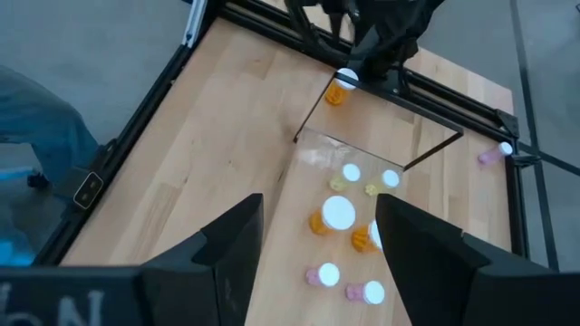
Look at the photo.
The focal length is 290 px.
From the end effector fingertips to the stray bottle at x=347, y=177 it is 313 mm.
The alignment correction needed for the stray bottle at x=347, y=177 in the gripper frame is 71 mm right and 110 mm down.
